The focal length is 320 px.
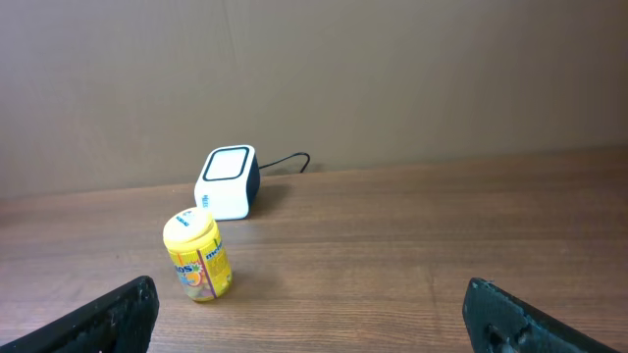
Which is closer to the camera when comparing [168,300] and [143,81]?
[168,300]

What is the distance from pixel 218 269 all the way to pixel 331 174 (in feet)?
1.070

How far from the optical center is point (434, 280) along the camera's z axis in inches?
13.31

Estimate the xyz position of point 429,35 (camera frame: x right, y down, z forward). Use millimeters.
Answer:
(195, -231, 521)

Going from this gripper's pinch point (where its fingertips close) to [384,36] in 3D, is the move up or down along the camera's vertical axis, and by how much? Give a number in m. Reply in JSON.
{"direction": "up", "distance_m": 0.268}

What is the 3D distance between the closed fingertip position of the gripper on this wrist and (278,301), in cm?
27.3

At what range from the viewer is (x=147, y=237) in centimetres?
51.3

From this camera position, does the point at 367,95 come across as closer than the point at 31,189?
Yes

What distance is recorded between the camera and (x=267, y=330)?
0.312 meters

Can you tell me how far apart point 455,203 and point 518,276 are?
0.153m

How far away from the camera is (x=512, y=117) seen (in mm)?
561

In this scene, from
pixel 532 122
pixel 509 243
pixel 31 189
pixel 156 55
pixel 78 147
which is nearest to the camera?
pixel 509 243

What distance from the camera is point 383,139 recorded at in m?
0.612

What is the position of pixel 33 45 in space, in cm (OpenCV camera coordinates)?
(-54.3, -25.5, 61.9)

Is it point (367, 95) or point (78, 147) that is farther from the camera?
point (78, 147)

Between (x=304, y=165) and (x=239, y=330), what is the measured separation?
388mm

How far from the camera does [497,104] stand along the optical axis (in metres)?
0.554

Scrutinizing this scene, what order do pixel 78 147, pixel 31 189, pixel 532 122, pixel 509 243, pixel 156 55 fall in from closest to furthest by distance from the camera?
pixel 509 243 → pixel 532 122 → pixel 156 55 → pixel 78 147 → pixel 31 189

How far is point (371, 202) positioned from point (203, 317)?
0.947ft

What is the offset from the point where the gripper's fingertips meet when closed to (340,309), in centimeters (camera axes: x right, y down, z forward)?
(3.1, 10.1, 22.8)

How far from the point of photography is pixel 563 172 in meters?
0.499

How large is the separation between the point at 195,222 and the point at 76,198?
1.829 ft

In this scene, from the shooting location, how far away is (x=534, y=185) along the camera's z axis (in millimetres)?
474

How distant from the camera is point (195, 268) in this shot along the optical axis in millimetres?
335

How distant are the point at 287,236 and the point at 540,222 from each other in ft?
1.079

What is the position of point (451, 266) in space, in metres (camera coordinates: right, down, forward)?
(0.156, 0.101, 0.352)

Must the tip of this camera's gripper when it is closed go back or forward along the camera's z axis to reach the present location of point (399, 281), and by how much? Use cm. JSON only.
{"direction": "forward", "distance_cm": 24.9}
